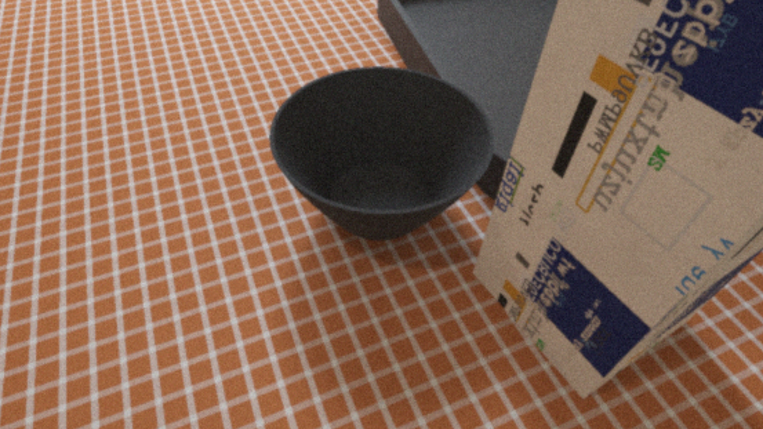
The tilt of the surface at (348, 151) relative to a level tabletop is 61 degrees.
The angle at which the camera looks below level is 50 degrees.
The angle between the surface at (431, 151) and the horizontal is 62 degrees.
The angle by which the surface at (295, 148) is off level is 64 degrees.
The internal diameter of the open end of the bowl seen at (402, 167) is 4.5 inches.
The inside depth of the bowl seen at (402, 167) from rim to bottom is 2.1 inches.
